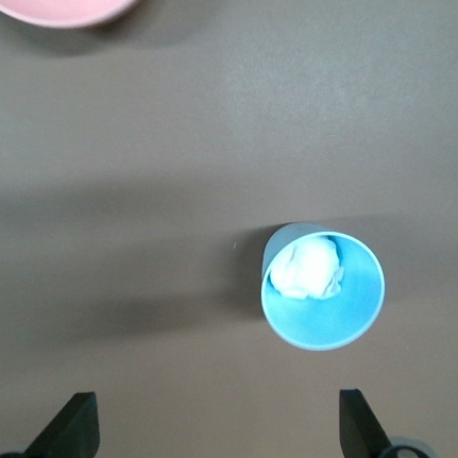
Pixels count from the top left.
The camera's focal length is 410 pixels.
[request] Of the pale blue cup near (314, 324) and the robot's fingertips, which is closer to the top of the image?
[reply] the pale blue cup near (314, 324)
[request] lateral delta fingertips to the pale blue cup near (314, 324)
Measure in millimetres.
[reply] 59 millimetres to the right
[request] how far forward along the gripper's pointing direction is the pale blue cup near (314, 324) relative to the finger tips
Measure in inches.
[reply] 4.9 inches
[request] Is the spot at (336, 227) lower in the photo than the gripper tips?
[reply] no
